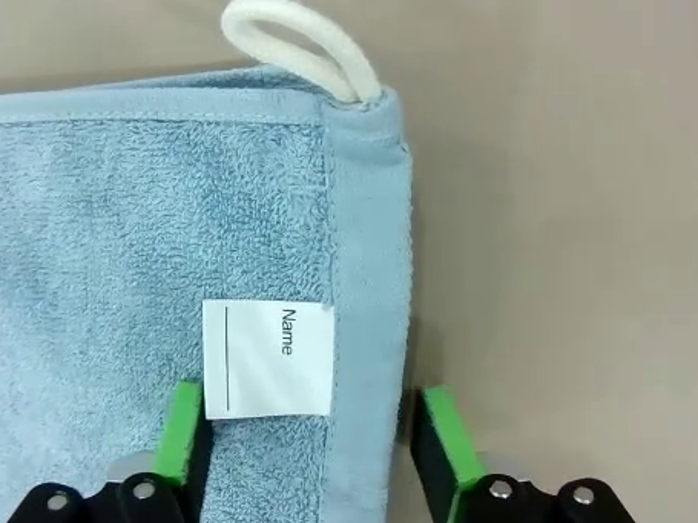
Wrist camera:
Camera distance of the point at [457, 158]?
Roughly 13.6 cm.
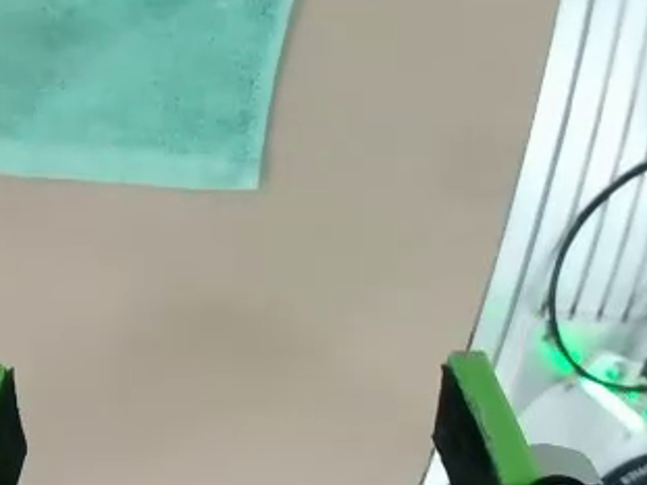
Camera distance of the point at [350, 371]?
Roughly 42.1 cm.
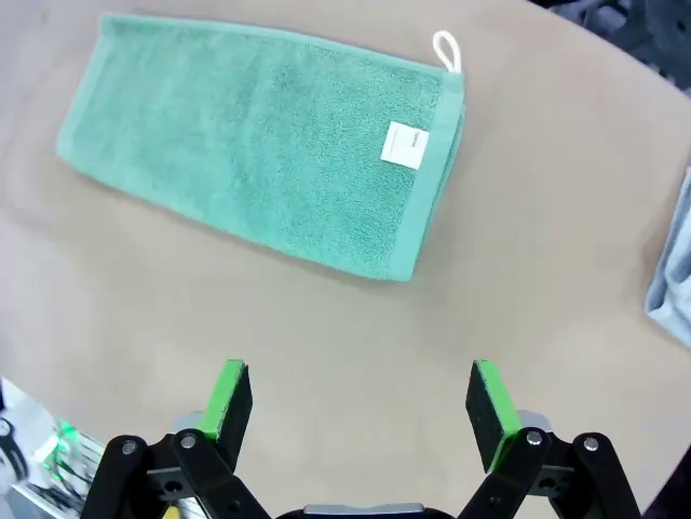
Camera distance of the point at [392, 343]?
Roughly 33.0 cm.
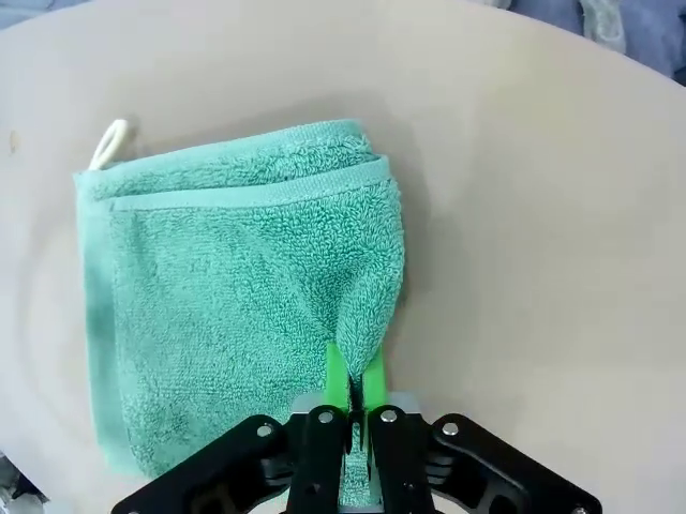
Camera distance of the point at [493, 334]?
Roughly 15.8 cm.
